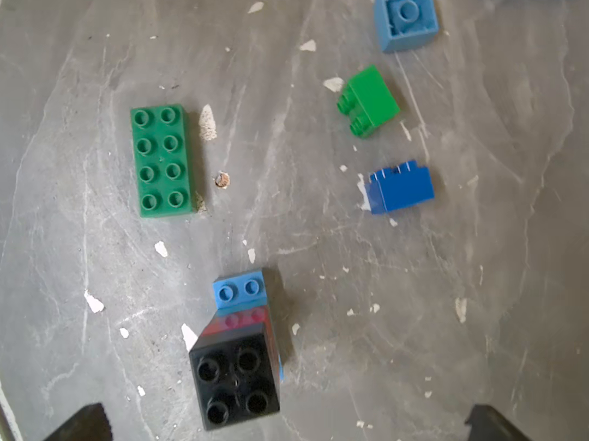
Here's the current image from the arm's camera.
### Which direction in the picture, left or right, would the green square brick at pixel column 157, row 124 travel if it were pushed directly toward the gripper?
Right

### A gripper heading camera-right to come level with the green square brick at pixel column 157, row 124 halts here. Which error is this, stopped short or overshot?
Overshot

